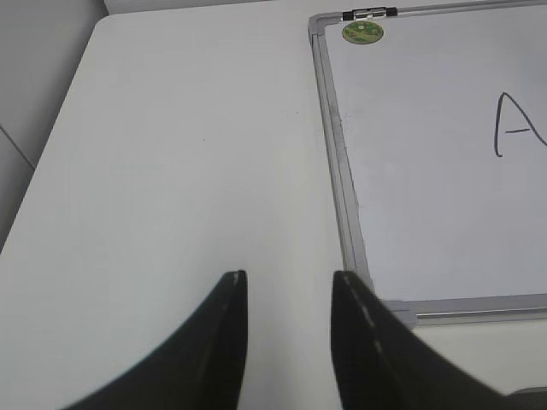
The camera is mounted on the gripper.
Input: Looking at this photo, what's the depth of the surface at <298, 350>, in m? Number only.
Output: 0.33
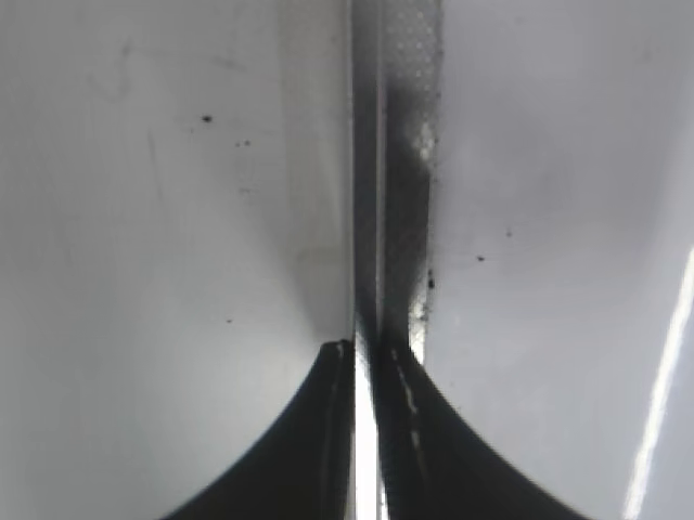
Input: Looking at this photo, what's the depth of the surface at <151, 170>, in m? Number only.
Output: 0.10
